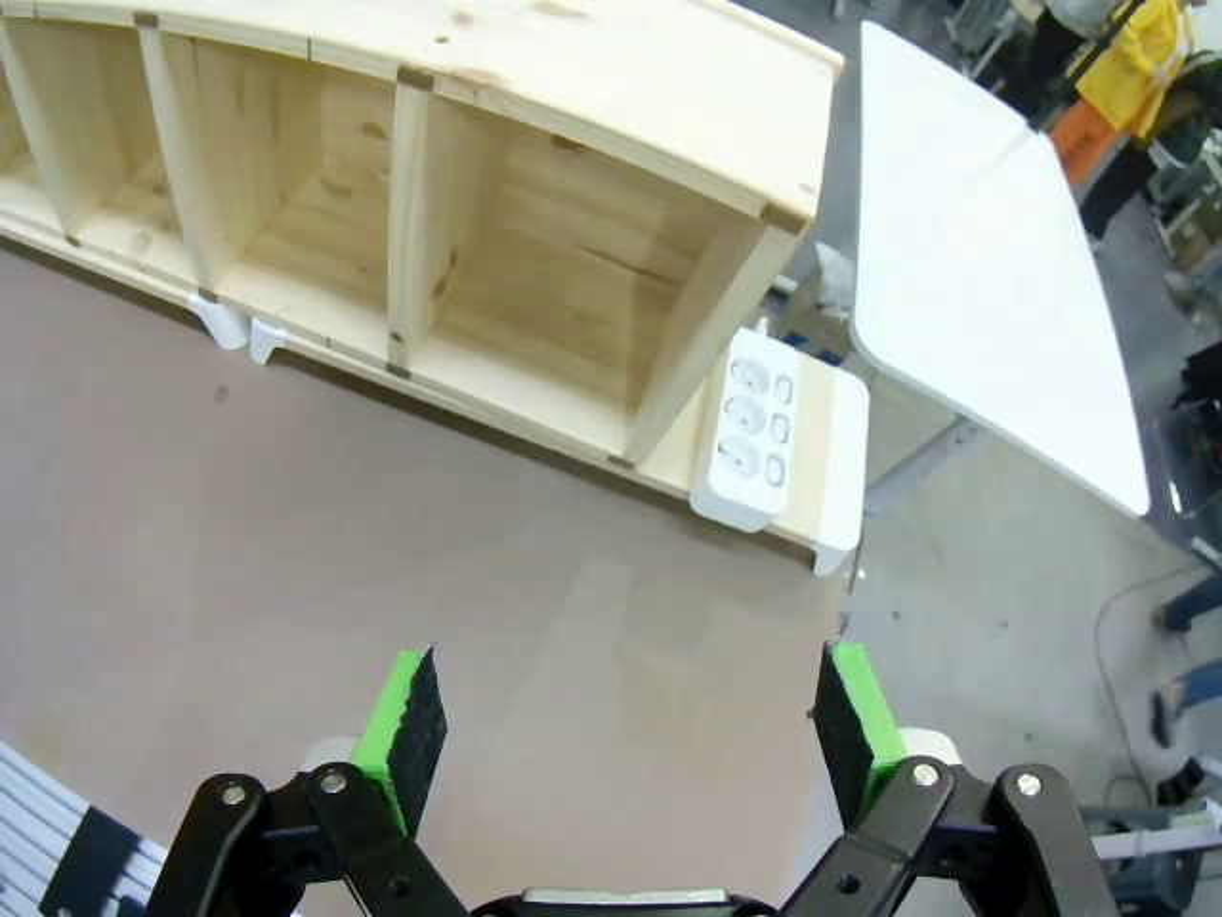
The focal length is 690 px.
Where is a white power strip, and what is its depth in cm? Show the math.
Pixel: (745, 467)
Endpoints: (702, 422), (794, 438)
Apparent span = √((794 − 702)² + (438 − 422)²) = 93 px
Physical span ≈ 7.8 cm
Depth = focal length × physical span / apparent span = 690 × 7.8 / 93 = 57.9 cm
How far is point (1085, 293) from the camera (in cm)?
108.5
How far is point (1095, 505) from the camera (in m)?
2.159
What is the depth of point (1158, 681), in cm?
187.1
